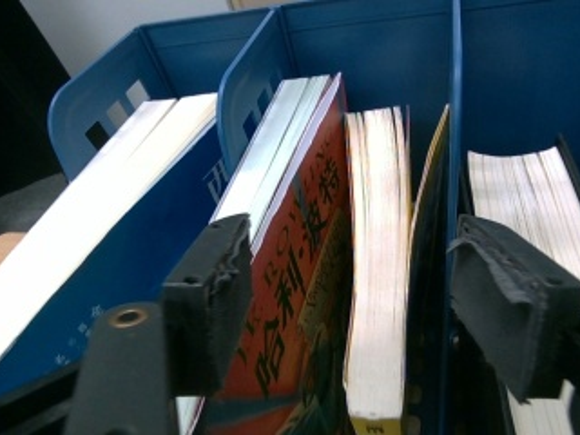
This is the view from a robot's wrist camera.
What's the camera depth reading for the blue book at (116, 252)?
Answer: Depth: 15.5 cm.
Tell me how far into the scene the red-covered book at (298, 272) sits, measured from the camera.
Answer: The red-covered book at (298, 272) sits about 15.7 cm away.
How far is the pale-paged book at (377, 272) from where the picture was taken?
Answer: 13.2 cm.
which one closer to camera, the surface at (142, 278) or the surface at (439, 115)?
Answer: That would be the surface at (142, 278).
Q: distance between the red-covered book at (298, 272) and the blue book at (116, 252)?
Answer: I'd say 7.0 cm.
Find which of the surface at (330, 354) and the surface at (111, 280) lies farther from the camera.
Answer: My answer is the surface at (330, 354).
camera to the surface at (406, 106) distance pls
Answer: It's roughly 20.9 cm from the lens.
